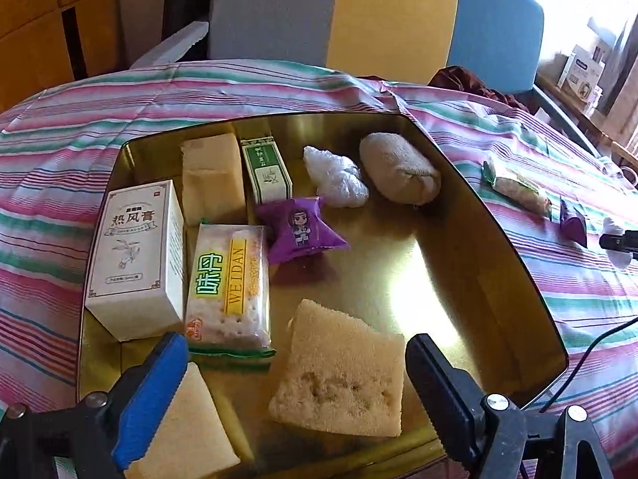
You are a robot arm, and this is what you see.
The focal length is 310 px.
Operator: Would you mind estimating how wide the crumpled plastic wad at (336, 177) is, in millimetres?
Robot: 40 millimetres
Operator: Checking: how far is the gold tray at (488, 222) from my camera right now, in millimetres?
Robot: 208 millimetres
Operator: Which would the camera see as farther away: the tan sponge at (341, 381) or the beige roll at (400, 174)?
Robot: the beige roll
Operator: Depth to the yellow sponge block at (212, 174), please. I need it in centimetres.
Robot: 20.9 centimetres
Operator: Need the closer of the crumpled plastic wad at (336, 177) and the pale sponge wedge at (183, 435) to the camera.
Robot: the pale sponge wedge
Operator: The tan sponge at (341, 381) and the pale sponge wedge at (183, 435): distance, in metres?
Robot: 0.080 metres
